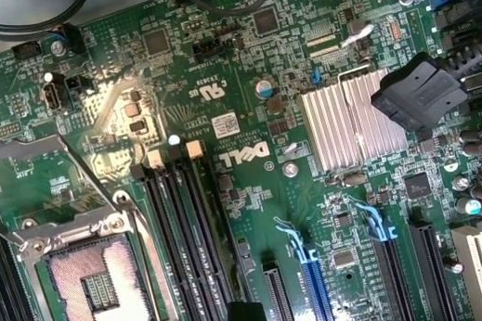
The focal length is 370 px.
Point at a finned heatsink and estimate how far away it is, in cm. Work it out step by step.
Location: (351, 133)
Edge pixels: (341, 80), (364, 161)
Size in the image = √((364 − 341)² + (161 − 80)²) = 84 px
Physical size ≈ 4.3 cm
Distance = focal length × physical size ÷ size in the image = 370 × 4.3 ÷ 84 = 18.9 cm
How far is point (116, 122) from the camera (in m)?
0.20
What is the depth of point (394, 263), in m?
0.19
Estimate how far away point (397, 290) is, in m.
0.19
